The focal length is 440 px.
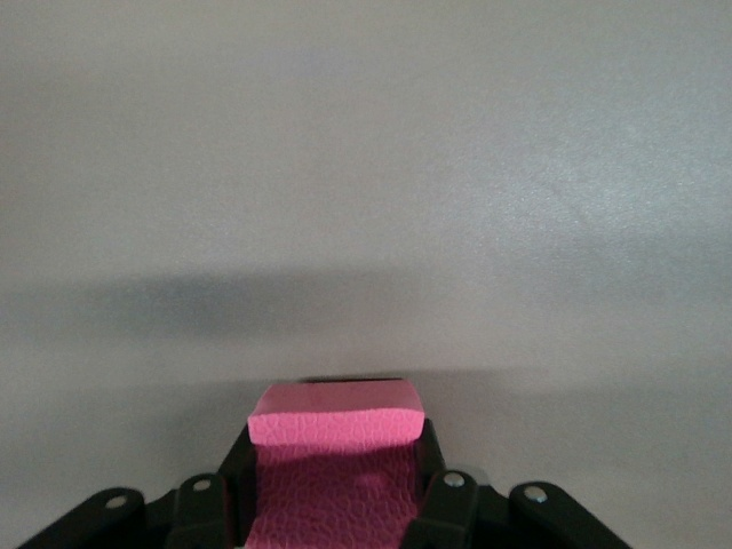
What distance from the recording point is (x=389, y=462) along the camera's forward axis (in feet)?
0.43

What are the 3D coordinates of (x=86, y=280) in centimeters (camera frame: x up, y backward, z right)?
(-0.2, -21.3, -13.7)

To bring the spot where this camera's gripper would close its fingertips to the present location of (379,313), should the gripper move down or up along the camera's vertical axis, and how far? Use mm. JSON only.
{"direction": "up", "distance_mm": 43}

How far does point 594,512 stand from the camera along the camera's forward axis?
7.73 inches

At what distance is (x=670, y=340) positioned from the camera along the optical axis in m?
0.19

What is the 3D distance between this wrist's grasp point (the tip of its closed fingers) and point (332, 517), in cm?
3.7

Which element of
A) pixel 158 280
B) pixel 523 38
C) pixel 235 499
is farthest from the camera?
pixel 158 280

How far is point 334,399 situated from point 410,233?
0.08 m

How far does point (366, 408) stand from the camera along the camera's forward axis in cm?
13.5

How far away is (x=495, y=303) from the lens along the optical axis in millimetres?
195

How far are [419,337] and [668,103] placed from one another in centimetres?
14.4

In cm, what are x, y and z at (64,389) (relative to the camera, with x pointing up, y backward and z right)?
(-5.6, -21.7, -15.1)

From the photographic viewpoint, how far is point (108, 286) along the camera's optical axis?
212mm

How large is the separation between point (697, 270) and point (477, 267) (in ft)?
0.30

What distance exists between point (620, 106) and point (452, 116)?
0.07m

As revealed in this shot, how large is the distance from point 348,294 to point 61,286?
14.2cm

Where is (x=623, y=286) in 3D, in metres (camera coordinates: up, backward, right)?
(-0.004, -0.190, 0.110)

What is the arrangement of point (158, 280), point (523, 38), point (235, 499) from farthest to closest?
1. point (158, 280)
2. point (523, 38)
3. point (235, 499)

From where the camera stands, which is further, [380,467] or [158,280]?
[158,280]

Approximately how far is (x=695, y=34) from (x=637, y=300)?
4.39 inches

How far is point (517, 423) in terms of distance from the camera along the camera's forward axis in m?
0.20

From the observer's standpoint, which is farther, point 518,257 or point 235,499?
point 518,257

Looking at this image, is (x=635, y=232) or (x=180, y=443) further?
(x=180, y=443)

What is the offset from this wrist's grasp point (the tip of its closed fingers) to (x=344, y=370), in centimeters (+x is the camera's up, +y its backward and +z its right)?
(1.7, -4.0, 0.0)

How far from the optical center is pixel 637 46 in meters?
0.18

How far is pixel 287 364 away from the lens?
0.677ft

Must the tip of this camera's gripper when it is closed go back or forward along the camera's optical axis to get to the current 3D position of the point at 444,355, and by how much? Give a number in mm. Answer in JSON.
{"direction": "forward", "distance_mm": 35}
